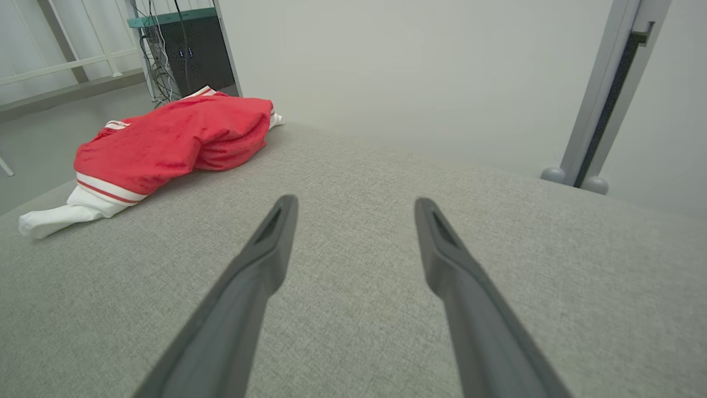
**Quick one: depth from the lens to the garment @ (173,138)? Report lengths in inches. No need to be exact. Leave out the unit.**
13

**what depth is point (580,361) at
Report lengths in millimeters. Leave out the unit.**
163

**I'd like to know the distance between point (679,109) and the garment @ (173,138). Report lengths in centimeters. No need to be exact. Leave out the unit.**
71

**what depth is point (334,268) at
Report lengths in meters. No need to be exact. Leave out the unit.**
0.23

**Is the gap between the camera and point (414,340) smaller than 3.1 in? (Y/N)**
N

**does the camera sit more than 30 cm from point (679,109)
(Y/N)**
Y

